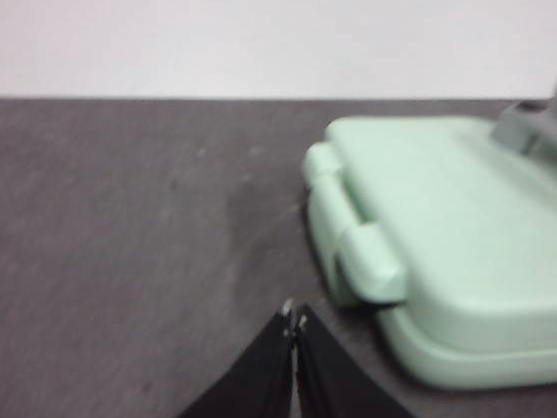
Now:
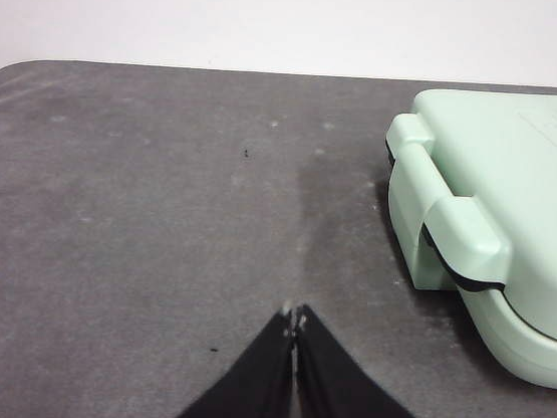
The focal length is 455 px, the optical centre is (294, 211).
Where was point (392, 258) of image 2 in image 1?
[316, 279]
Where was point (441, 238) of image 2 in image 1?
[348, 265]
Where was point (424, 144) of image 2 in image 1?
[334, 175]
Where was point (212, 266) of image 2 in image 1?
[144, 305]
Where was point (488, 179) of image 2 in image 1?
[388, 207]
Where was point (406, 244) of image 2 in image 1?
[326, 267]
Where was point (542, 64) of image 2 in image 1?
[447, 80]
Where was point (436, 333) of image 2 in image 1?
[357, 345]
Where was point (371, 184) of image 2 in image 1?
[296, 207]
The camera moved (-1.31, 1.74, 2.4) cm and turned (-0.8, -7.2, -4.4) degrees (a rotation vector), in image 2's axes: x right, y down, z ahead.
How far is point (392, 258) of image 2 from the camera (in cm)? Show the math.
In image 1: (316, 279)
Lens distortion: small
With the camera's turn undone = (316, 279) rotated by (0.8, 7.2, 4.4) degrees = (369, 277)
Parallax in x = 369 - 392 = -23 px
Pixels from centre = 369 - 294 = 75 px
Depth = (focal length * move right - pixels from centre * move ahead) / parallax = (455 * (-1.31) - 75 * 2.4) / (-23) = (-596.05 - 180) / (-23) = -776.05 / (-23) = 33.7 cm
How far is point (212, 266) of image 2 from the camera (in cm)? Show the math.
In image 1: (144, 305)
Lens distortion: small
With the camera's turn undone = (144, 305) rotated by (0.8, 7.2, 4.4) degrees = (199, 286)
Parallax in y = 286 - 266 = 20 px
Pixels from centre = 286 - 211 = 75 px
Depth = (focal length * move down - pixels from centre * move ahead) / parallax = (455 * 1.74 - 75 * 2.4) / 20 = (791.7 - 180) / 20 = 611.7 / 20 = 30.6 cm
